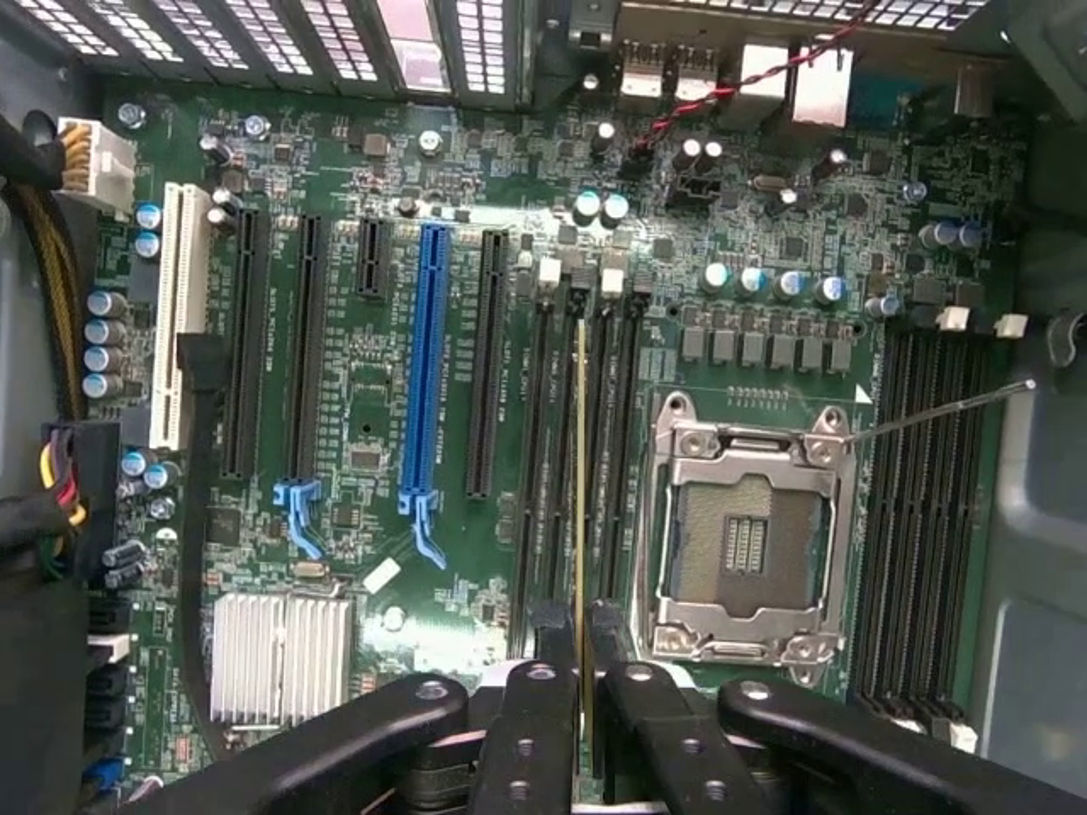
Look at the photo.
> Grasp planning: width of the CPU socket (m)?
0.076 metres
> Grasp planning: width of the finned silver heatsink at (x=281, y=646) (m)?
0.045 metres
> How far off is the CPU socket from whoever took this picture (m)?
0.236 metres
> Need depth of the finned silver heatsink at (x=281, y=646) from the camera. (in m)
0.228 metres
